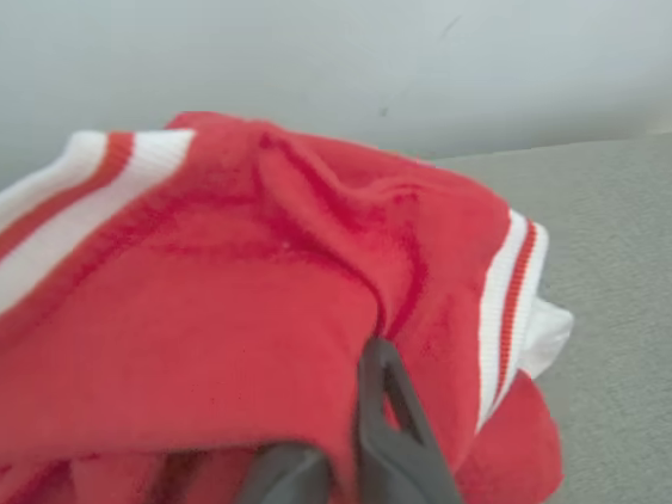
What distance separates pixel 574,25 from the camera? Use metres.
0.485 m
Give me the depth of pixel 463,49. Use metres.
0.479 m
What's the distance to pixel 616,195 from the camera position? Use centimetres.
41.9 cm
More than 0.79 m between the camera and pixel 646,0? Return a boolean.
false
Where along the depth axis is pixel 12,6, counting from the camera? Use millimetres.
360 mm
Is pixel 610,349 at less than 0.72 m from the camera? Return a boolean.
true
